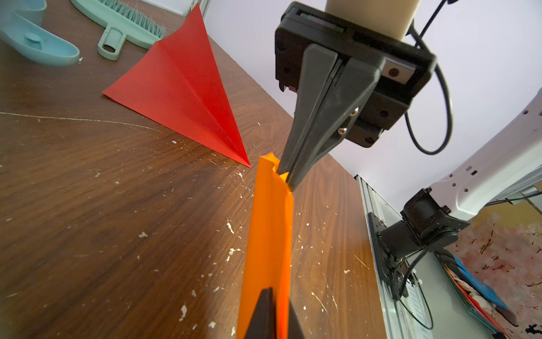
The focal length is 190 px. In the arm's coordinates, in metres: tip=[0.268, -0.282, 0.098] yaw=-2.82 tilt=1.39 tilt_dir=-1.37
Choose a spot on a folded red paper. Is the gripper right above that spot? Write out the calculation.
Folded red paper: at (181, 87)
Going straight down, the gripper lands at: (209, 335)
Offset right in the image ≈ -0.129 m
Offset up in the image ≈ 0.282 m
Image right, in the arm's axes = (cos(yaw), sin(yaw)) = (cos(-2.82), sin(-2.82)) = (-0.949, -0.316)
Image up, in the arm's axes = (-sin(yaw), cos(yaw)) = (0.316, -0.949)
Move = offset right * image right + offset up * image up = -0.129 * (-0.949, -0.316) + 0.282 * (0.316, -0.949) = (0.212, -0.227) m
Target = tip + move = (0.268, -0.282) + (0.212, -0.227) = (0.480, -0.509) m
Distance to move = sqrt(0.212^2 + (-0.227)^2) = 0.311 m
Lined up (within 0.02 m)? 0.311 >= 0.02, so no
